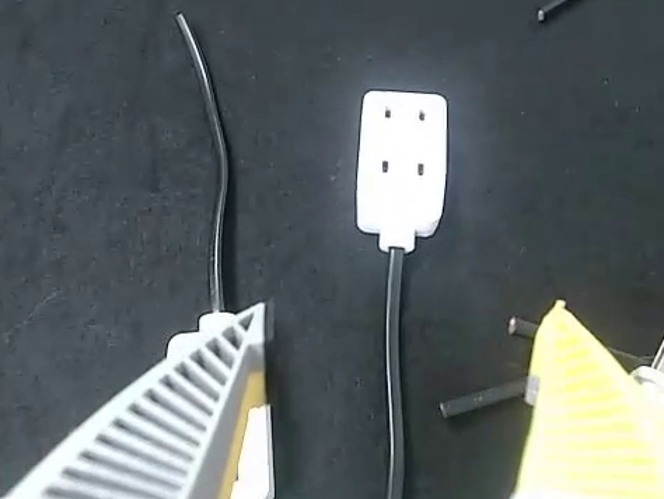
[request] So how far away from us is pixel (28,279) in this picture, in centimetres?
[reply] 20.9 centimetres or so.
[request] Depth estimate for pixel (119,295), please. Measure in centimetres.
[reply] Somewhere near 20.8 centimetres.
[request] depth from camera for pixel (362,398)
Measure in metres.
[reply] I'd say 0.200 metres.
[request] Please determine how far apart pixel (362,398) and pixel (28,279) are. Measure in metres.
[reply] It comes to 0.116 metres.
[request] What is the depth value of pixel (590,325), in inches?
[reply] Somewhere near 8.3 inches.
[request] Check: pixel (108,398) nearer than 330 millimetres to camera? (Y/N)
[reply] Y
